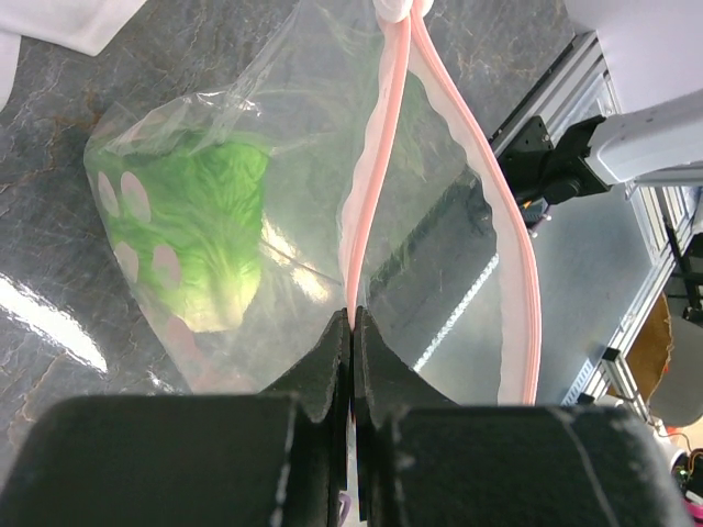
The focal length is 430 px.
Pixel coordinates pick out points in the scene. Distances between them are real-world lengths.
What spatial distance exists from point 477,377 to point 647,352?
2.970ft

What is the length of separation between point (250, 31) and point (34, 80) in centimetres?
18.0

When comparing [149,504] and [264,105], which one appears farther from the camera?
[264,105]

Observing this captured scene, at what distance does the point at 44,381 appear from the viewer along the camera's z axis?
34.1cm

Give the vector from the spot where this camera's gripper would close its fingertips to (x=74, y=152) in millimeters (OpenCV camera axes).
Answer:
(-220, -107, 183)

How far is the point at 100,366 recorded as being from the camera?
361 millimetres

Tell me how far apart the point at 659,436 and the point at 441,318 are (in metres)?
0.730

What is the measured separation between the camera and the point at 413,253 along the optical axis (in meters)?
0.539

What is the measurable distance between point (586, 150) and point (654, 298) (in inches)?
25.04

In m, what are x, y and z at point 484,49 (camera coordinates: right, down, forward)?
(0.168, -0.284, 0.564)

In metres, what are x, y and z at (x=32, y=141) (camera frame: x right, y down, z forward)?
(-0.243, -0.093, 0.318)

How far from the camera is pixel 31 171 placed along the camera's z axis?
31.9 cm

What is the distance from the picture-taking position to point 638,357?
1236 millimetres

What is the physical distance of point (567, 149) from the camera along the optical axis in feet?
1.661

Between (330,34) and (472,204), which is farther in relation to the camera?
(472,204)

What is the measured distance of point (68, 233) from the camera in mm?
337

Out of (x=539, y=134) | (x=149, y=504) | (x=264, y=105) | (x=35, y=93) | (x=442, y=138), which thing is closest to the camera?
(x=149, y=504)

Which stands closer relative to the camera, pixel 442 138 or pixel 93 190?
pixel 93 190

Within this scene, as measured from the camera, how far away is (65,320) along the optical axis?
343mm

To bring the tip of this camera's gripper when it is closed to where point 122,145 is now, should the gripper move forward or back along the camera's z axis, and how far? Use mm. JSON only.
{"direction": "forward", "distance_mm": 193}

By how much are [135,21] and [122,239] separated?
0.580 feet

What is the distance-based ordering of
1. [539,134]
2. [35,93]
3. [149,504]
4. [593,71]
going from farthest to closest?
[593,71] > [539,134] > [35,93] > [149,504]

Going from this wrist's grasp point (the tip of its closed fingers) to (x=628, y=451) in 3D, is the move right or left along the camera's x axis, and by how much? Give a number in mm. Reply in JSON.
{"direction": "right", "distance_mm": 22}

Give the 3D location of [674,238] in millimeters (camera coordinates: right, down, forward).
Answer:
(716, -59, 961)

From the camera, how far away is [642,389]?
1216 mm

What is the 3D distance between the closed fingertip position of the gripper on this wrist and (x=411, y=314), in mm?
407

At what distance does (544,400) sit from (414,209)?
45.4cm
